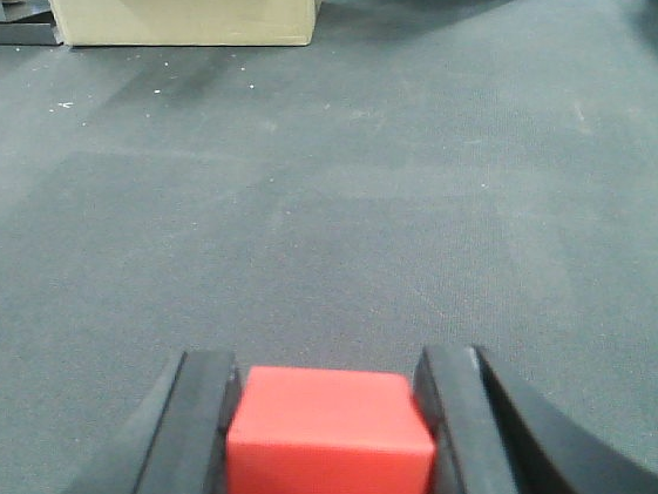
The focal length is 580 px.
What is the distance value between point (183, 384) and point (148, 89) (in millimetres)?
858

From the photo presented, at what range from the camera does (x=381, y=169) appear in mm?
672

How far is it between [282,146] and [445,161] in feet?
0.67

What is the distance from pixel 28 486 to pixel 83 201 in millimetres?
346

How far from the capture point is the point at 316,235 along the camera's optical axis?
0.58 m

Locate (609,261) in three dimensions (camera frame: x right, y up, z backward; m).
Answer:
(0.251, -0.012, -0.530)

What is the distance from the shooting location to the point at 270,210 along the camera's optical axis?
0.62 m

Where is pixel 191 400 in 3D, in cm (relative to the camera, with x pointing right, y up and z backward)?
(-2.2, -2.5, -9.5)

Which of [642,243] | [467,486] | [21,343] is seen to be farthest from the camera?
[642,243]

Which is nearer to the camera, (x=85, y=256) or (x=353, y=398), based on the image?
(x=353, y=398)

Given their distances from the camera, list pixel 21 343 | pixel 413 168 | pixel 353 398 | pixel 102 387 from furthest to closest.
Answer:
pixel 413 168 → pixel 21 343 → pixel 102 387 → pixel 353 398

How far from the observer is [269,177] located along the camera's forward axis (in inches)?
26.44

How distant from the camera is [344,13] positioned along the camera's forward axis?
1.11 m

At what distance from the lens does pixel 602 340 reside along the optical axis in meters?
0.46

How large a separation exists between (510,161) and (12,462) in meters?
0.56

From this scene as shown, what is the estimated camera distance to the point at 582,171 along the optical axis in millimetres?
646

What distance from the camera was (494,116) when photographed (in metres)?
0.76

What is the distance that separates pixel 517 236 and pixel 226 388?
1.669 feet

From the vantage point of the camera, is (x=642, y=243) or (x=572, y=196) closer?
(x=642, y=243)

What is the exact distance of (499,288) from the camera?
511 millimetres

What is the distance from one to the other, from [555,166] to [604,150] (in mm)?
70

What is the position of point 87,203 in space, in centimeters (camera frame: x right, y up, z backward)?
(-26.9, 4.9, -64.7)

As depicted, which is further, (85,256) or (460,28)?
(460,28)
